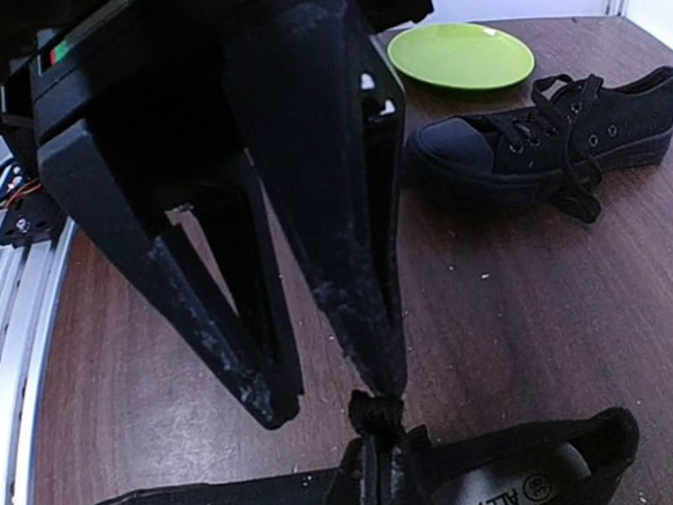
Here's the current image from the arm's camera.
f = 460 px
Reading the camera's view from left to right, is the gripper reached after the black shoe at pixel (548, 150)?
No

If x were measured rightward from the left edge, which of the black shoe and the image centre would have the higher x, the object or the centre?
The object

